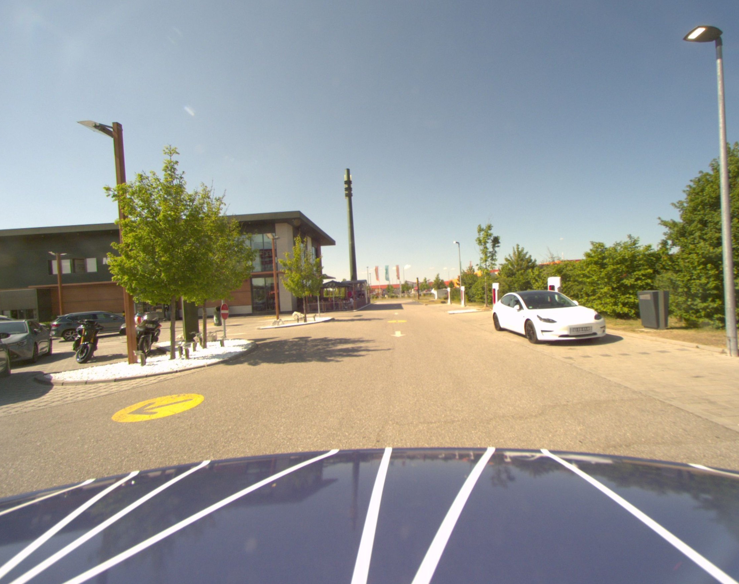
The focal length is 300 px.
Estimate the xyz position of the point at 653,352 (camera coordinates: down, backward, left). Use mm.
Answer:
(1376, -6510, -6511)

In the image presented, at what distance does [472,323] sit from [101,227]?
33.5 m

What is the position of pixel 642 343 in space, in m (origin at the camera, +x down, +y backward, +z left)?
(1.34, -7.36, -7.07)

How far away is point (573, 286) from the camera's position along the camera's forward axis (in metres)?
13.4

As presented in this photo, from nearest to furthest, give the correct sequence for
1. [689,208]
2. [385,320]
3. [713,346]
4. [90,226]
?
[713,346], [689,208], [385,320], [90,226]

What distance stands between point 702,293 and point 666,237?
4.97 meters

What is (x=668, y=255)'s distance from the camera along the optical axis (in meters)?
10.2

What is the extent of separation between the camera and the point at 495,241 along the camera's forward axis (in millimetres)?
20999

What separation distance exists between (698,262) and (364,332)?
1065cm

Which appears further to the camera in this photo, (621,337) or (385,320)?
(385,320)

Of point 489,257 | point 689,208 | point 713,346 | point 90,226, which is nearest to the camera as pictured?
point 713,346

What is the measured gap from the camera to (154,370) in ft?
25.2

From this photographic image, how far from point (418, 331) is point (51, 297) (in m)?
37.9

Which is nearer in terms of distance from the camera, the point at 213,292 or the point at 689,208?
the point at 213,292

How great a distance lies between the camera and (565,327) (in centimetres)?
733

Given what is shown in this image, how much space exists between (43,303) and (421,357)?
39532mm

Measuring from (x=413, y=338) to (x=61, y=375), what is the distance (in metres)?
9.74

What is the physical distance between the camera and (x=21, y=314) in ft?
101

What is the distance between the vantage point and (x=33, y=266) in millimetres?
31760

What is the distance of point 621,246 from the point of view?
11673mm

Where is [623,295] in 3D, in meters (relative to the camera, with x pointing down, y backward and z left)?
(0.12, -10.93, -9.68)

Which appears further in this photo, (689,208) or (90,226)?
(90,226)

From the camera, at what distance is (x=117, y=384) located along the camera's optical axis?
6.55m
